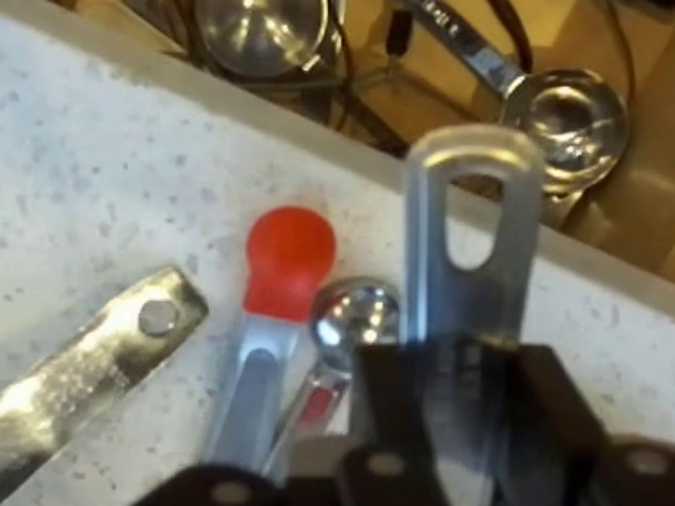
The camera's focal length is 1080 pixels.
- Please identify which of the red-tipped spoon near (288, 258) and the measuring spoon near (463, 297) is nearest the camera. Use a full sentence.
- Of the measuring spoon near (463, 297) and the red-tipped spoon near (288, 258), the one nearer the lens is the measuring spoon.
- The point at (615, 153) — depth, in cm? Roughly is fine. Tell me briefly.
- The point at (615, 153) is at a depth of 37 cm.
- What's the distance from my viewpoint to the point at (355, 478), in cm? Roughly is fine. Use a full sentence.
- The point at (355, 478) lies at roughly 13 cm from the camera.
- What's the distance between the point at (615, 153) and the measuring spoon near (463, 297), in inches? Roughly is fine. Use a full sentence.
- distance from the point at (615, 153) to the measuring spoon near (463, 297) is roughly 8 in
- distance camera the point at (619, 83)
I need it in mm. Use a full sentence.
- The camera is separated from the point at (619, 83) by 382 mm.
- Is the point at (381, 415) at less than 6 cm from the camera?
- no
